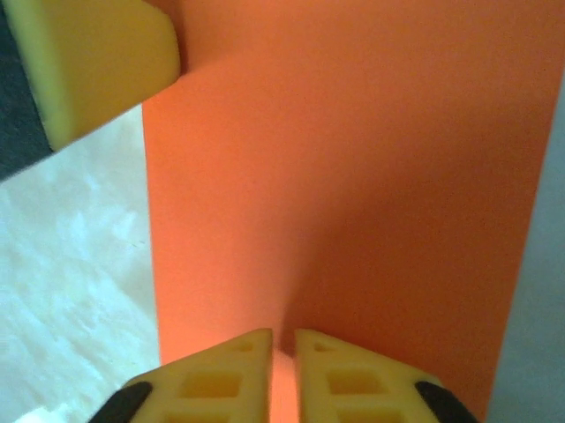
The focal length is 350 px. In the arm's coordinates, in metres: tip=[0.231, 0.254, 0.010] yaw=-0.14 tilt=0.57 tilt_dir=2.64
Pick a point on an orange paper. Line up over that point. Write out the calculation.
Orange paper: pixel (346, 149)
Spot straight below the gripper: (289, 341)
Error right in the image ≈ 0.014 m
Error up in the image ≈ 0.052 m
Image right, in the arm's axes = (cos(yaw), sin(yaw)) = (cos(-0.14), sin(-0.14)) = (0.990, -0.140)
Image up, in the arm's axes = (-sin(yaw), cos(yaw)) = (0.140, 0.990)
Move = error right * image right + error up * image up = 0.014 * (0.990, -0.140) + 0.052 * (0.140, 0.990) = (0.021, 0.050) m
Goal = tip + move = (0.231, 0.254) + (0.021, 0.050) = (0.252, 0.304) m
Distance to move = sqrt(0.021^2 + 0.050^2) = 0.054 m
Lined up before moving (within 0.02 m)? 0.054 >= 0.02, so no
